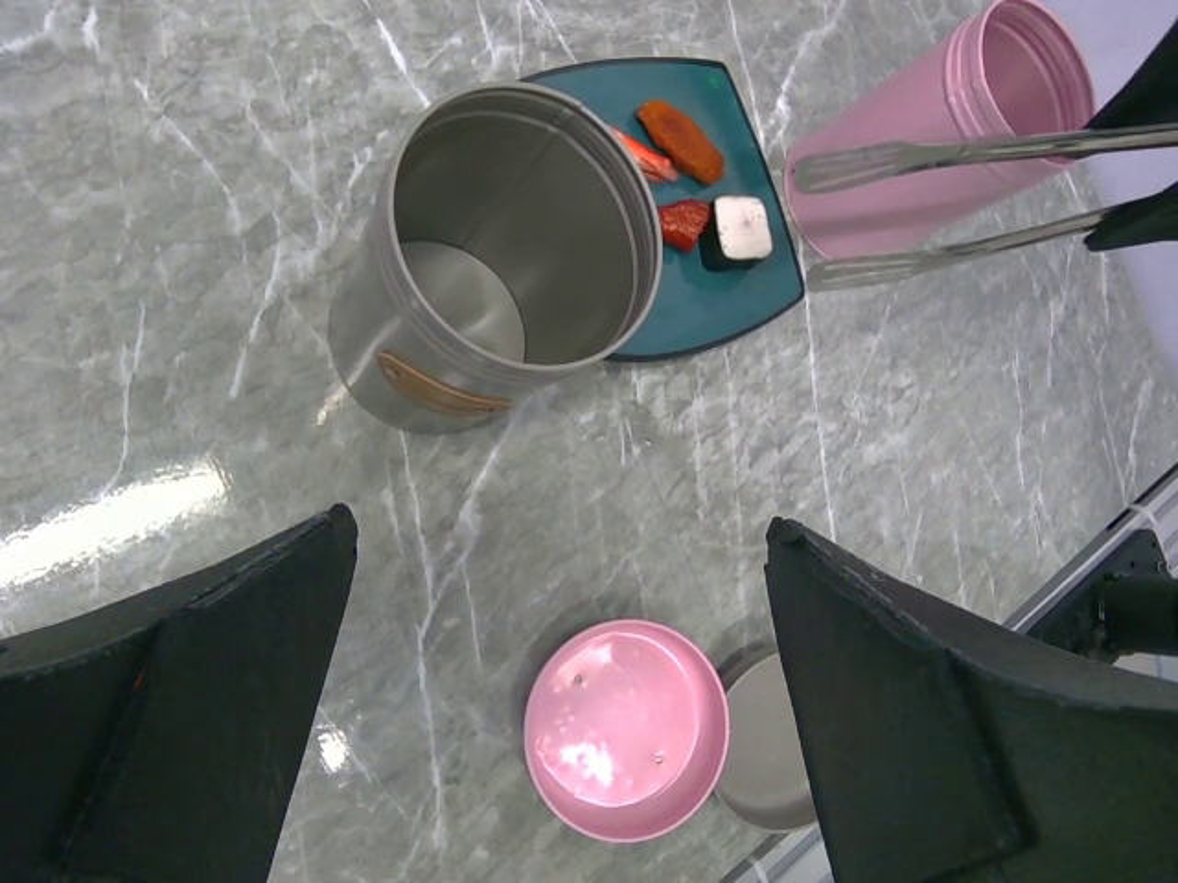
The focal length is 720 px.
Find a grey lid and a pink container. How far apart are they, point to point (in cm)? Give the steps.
Grey lid: at (762, 786), depth: about 44.0 cm
Pink container: at (628, 707), depth: about 40.1 cm
Offset in the image plane: about 10.6 cm
Depth offset = 44.0 - 40.1 = 3.9 cm
Distance = sqrt(offset in the image plane^2 + depth offset^2) = sqrt(10.6^2 + 3.9^2) = 11.3 cm
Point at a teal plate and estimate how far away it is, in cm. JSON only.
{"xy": [705, 308], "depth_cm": 45.2}
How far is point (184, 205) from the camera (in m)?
0.35
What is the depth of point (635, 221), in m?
0.28
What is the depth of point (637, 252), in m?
0.28
